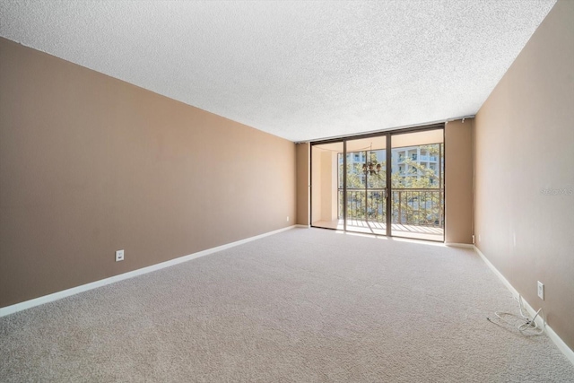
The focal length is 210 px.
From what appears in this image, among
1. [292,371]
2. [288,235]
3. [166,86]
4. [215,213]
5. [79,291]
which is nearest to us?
[292,371]

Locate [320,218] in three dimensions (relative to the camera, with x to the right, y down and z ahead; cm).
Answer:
(105, 84, 669)

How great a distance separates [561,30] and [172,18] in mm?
2689

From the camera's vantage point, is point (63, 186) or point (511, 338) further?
point (63, 186)

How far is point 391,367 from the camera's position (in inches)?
49.4

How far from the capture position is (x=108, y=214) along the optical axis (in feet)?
7.91

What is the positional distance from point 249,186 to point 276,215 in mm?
1183

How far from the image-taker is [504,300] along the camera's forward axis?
6.59ft

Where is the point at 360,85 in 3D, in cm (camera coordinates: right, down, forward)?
(89, -129, 261)

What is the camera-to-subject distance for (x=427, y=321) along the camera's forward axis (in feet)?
5.55

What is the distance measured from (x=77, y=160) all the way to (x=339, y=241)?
4.03m

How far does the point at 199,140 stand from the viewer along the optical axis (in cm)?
340

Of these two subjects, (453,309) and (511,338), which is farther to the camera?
(453,309)

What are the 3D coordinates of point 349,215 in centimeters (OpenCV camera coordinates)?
(194, 76, 666)

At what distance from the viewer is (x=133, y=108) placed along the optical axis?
8.66 feet

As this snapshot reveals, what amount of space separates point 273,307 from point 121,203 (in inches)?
84.2

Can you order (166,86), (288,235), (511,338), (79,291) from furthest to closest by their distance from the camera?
(288,235) → (166,86) → (79,291) → (511,338)

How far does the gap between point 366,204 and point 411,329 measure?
16.5ft

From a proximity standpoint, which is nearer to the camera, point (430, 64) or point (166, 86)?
point (430, 64)

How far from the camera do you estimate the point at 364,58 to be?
208 cm

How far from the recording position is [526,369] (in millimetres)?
1239

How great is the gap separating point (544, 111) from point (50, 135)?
4.21 m

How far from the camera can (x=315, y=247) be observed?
389cm
